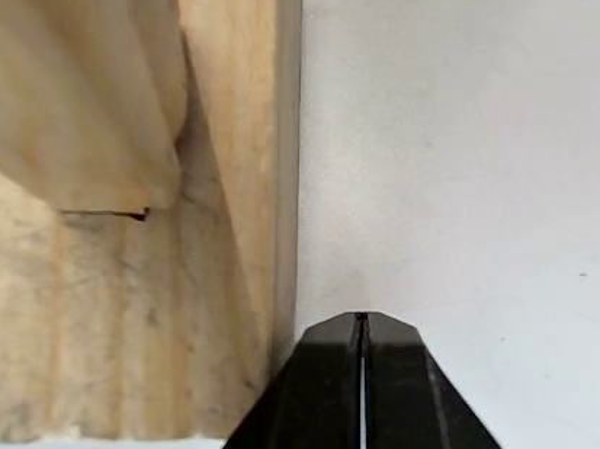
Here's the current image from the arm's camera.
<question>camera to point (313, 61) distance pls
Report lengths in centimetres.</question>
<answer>12.2 cm.</answer>
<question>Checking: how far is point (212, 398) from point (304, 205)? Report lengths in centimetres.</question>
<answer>5.0 cm.</answer>
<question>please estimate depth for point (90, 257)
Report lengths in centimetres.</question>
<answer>8.6 cm.</answer>
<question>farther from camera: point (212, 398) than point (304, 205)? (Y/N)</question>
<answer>N.</answer>
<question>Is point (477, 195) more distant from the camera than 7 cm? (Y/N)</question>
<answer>Y.</answer>
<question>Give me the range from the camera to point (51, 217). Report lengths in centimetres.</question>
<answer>8.9 cm.</answer>
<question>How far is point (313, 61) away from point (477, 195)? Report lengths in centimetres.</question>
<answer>5.5 cm.</answer>
